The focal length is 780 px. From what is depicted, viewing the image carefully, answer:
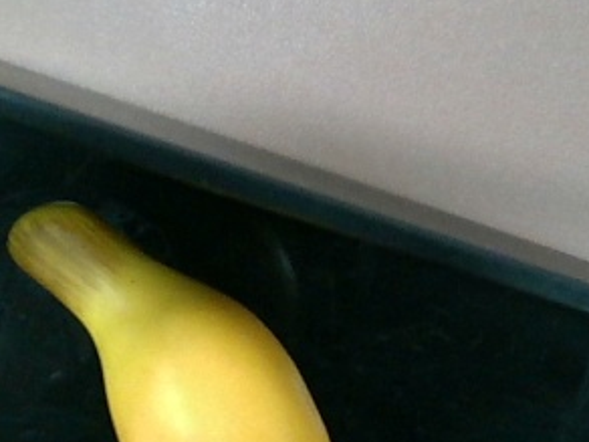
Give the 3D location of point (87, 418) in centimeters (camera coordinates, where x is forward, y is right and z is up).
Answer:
(21.9, -5.8, -5.6)

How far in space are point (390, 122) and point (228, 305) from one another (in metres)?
0.074

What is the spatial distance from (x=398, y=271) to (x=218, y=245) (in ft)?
0.161

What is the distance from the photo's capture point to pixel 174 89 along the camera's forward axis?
0.201 meters

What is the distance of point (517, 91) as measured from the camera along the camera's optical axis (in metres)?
0.205

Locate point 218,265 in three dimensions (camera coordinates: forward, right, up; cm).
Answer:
(20.9, -2.0, -1.2)

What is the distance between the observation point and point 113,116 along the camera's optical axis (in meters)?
0.195

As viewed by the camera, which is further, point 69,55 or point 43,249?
point 69,55

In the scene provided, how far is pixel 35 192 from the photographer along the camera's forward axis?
7.98 inches

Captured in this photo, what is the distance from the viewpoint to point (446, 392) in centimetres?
22.1

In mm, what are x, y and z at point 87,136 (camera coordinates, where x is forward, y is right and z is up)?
(155, -41, 17)

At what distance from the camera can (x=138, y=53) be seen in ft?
0.651

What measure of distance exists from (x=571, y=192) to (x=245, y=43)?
96 mm

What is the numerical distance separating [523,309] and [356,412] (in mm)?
55

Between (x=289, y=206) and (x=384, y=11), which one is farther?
(x=384, y=11)

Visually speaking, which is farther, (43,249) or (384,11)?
(384,11)

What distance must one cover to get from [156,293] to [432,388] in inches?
3.90

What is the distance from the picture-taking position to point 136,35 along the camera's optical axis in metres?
0.197

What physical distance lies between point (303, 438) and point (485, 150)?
101 mm

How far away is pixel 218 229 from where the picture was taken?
0.207 meters

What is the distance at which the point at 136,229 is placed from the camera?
206 millimetres
